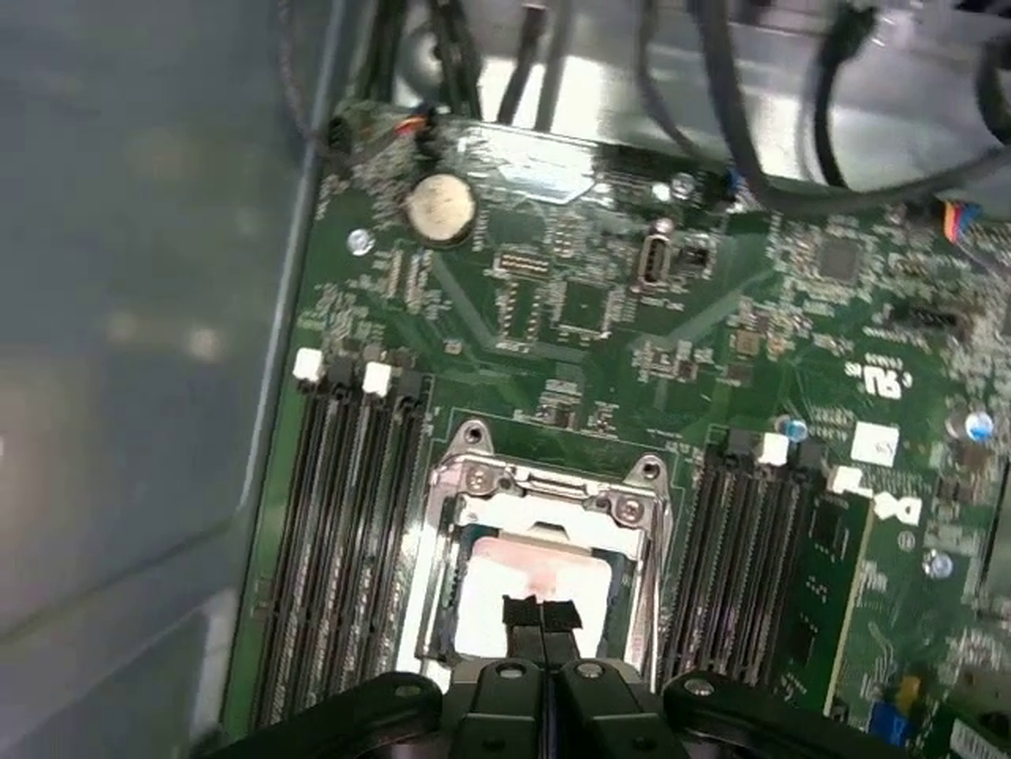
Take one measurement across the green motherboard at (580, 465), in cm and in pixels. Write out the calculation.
True size ≈ 22.9 cm
Edges: (276, 415), (1001, 536)
Size in the image = √((1001 - 276)² + (536 - 415)²) = 735 px
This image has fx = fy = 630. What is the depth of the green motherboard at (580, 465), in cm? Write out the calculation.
Distance from the camera = focal length · true size / size in the image = 630 · 22.9 / 735 = 19.6 cm
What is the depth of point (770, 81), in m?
0.204
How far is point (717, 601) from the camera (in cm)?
19.4
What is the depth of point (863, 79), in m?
0.204
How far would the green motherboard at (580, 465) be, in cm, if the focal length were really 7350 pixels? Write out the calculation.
Distance from the camera = focal length · true size / size in the image = 7350 · 22.9 / 735 = 229.0 cm
